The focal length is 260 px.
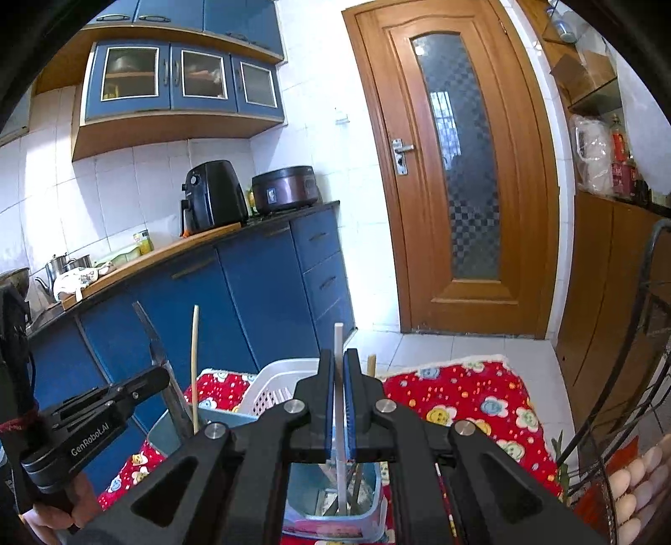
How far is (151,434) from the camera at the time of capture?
0.158 meters

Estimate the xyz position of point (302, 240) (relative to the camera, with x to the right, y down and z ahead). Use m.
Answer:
(-0.149, -0.220, 1.099)

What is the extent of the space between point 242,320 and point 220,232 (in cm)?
29.6

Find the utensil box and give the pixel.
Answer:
[369, 491]

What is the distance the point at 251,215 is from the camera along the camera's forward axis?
1210 millimetres

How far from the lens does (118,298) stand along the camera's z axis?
0.441m

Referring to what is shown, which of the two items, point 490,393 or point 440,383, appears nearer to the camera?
point 490,393

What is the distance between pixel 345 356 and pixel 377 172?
1235mm

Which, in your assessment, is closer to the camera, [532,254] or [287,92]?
[532,254]

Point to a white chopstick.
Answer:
(337,343)

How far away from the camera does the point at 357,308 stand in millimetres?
1564

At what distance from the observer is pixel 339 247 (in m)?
1.406

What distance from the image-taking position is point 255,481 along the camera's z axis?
0.048 meters

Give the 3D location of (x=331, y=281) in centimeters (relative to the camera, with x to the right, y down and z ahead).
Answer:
(-2.6, -5.1, 133.4)

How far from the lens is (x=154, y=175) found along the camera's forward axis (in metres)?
0.880

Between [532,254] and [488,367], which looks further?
[532,254]

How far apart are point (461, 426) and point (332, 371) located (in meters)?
0.059

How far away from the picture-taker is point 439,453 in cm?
6.2

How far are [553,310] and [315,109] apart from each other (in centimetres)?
164.7

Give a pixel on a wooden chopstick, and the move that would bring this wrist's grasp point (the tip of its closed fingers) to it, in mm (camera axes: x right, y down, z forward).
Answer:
[194,356], offset (-131, 24, 76)
